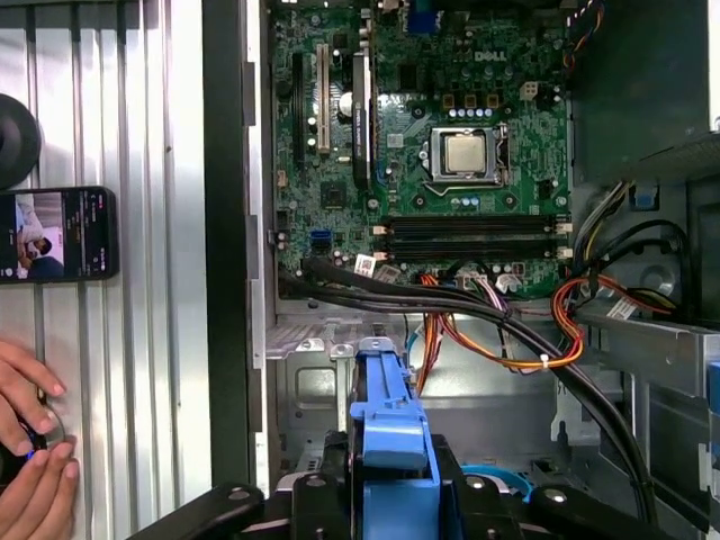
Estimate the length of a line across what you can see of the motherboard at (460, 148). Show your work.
Real size ≈ 24.4 cm
Endpoints: (275, 150), (568, 148)
Size in the image = √((568 - 275)² + (150 - 148)²) = 293 px
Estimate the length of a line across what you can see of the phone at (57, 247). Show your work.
Real size ≈ 7.9 cm
Endpoints: (56, 189), (59, 281)
Size in the image = √((59 - 56)² + (281 - 189)²) = 92 px
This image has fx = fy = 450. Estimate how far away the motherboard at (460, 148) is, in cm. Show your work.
Distance from the camera = focal length · real size / size in the image = 450 · 24.4 / 293 = 37.5 cm
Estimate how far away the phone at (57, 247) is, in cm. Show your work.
Distance from the camera = focal length · real size / size in the image = 450 · 7.9 / 92 = 38.6 cm
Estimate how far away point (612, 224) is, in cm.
37.6
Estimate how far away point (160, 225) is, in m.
0.389
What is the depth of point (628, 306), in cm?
32.8
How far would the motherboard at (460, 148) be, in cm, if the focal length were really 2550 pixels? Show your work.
Distance from the camera = focal length · real size / size in the image = 2550 · 24.4 / 293 = 212.4 cm
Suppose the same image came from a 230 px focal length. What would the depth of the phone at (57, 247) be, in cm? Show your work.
Distance from the camera = focal length · real size / size in the image = 230 · 7.9 / 92 = 19.8 cm
